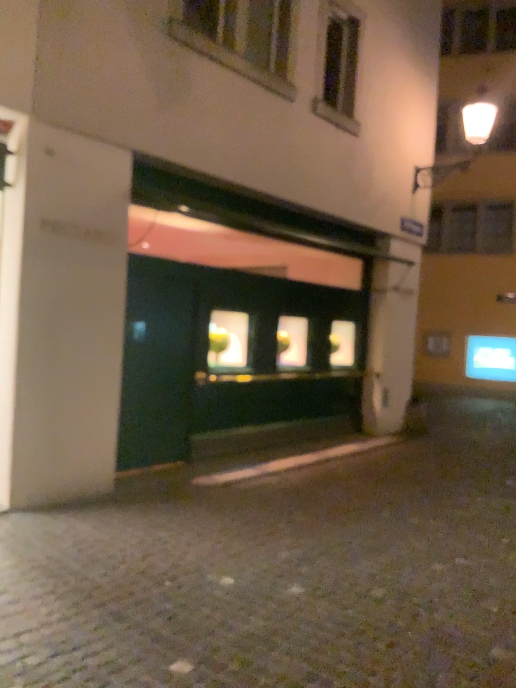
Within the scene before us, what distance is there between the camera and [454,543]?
14.2ft

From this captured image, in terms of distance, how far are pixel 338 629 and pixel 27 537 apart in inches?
90.8

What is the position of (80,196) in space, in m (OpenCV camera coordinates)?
(-1.49, -1.18, 4.91)

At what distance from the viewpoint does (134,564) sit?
12.4 ft

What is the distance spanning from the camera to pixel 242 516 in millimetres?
4824

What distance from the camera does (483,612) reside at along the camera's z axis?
10.8 ft

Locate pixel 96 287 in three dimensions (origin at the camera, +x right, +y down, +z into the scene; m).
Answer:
(-1.37, -0.42, 5.00)

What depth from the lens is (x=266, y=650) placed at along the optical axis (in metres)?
2.80

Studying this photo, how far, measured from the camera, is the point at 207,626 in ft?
9.95

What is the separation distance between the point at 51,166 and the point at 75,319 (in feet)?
4.21

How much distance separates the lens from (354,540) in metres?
4.34

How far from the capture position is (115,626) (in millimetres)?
3020

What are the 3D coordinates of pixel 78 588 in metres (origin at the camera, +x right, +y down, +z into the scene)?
(-1.05, 1.48, 3.42)

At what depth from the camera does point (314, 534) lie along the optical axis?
14.6 ft
